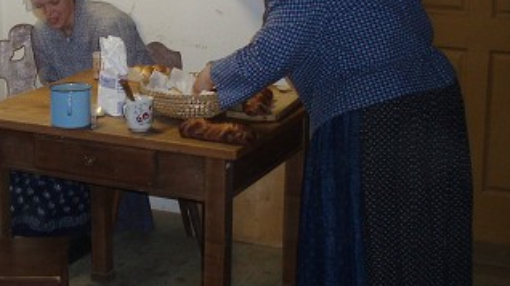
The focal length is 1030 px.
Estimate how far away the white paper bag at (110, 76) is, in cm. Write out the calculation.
Edges: (114, 36), (111, 117)
Real size ≈ 24.9 cm
Apparent size = √((114 − 111)² + (117 − 36)²) = 81 px
Depth = focal length × real size / apparent size = 1030 × 24.9 / 81 = 316.6 cm
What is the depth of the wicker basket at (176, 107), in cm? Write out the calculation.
Edges: (142, 93), (218, 97)
Real size ≈ 22.5 cm
Apparent size = √((218 − 142)² + (97 − 93)²) = 76 px
Depth = focal length × real size / apparent size = 1030 × 22.5 / 76 = 304.9 cm
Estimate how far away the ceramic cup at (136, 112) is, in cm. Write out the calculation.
Edges: (138, 96), (138, 133)
Real size ≈ 10.7 cm
Apparent size = 133 − 96 = 37 px
Depth = focal length × real size / apparent size = 1030 × 10.7 / 37 = 297.9 cm
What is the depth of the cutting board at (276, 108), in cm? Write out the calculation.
Edges: (239, 120), (294, 89)
Real size ≈ 19.6 cm
Apparent size = √((294 − 239)² + (120 − 89)²) = 63 px
Depth = focal length × real size / apparent size = 1030 × 19.6 / 63 = 320.4 cm
